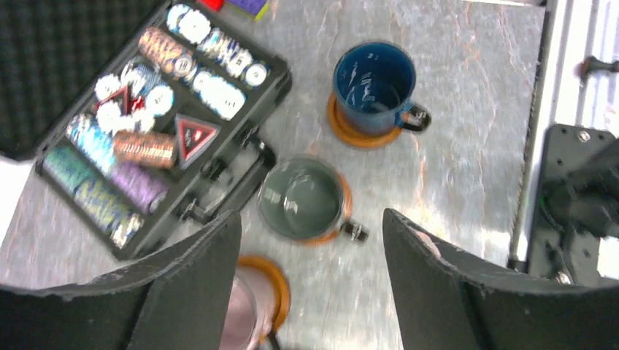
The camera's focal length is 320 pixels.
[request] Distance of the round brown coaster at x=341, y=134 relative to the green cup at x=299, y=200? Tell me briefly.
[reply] Best guess: 10.5 centimetres.
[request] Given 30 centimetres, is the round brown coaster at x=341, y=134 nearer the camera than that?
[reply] Nope.
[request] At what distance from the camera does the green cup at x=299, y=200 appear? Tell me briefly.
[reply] 41.2 centimetres, roughly.
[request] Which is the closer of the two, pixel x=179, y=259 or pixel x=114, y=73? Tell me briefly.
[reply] Pixel x=179, y=259, I think.
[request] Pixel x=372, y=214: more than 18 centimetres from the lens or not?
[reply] Yep.
